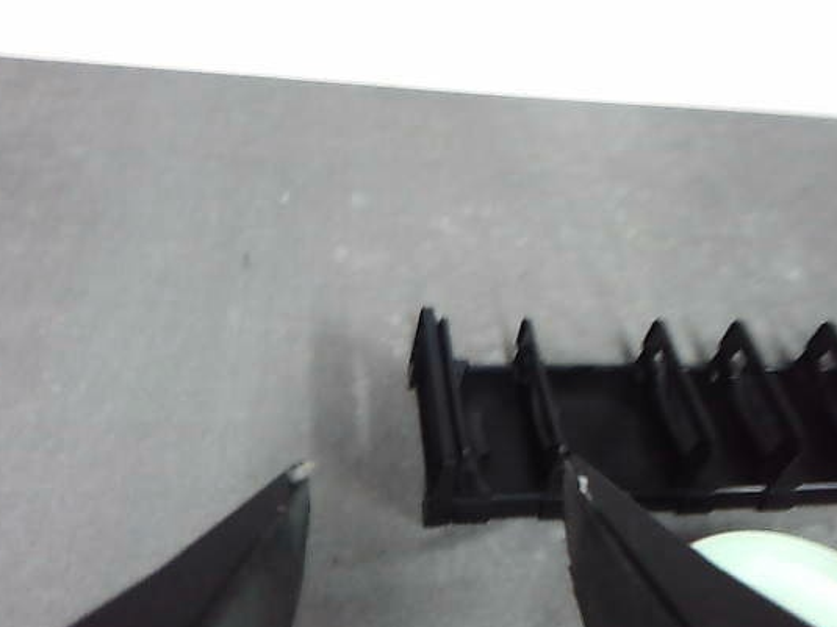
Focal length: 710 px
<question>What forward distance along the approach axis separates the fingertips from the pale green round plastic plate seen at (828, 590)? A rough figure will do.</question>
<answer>Approximately 10 in.</answer>
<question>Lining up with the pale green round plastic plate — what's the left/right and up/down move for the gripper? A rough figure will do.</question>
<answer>10 in to the right and 10 in down to line up with the pale green round plastic plate.</answer>
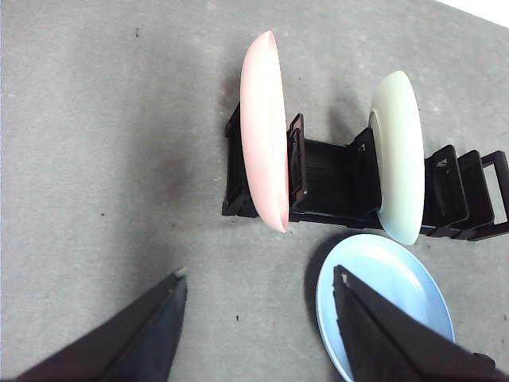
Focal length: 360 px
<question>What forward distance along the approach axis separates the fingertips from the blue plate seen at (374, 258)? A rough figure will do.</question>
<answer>Approximately 12 in.</answer>
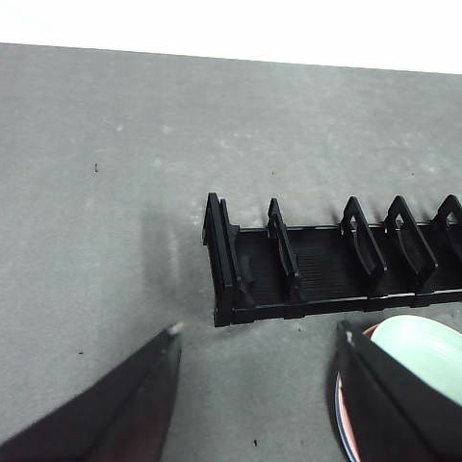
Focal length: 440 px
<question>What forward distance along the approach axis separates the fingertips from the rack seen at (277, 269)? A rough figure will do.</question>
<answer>Approximately 14 in.</answer>
